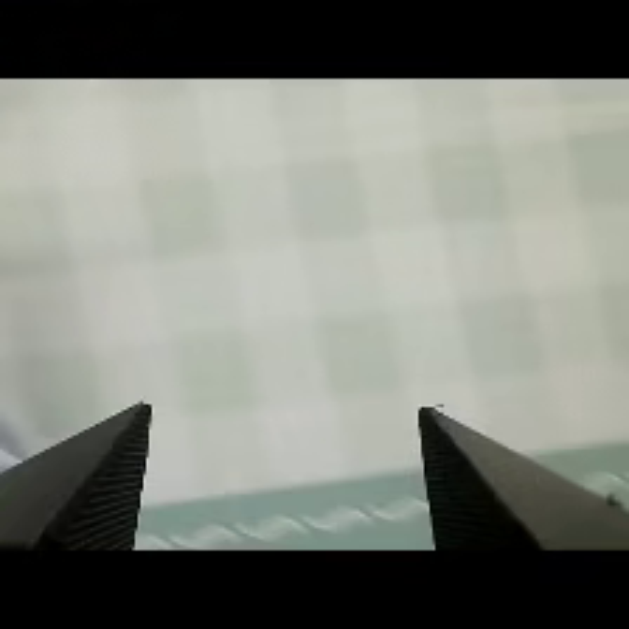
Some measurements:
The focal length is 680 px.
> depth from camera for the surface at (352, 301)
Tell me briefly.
Depth: 354 millimetres.
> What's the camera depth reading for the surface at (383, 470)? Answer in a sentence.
That's 348 millimetres.
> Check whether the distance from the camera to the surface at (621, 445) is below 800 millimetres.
Yes
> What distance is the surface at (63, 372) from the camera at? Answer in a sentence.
I'd estimate 347 millimetres.
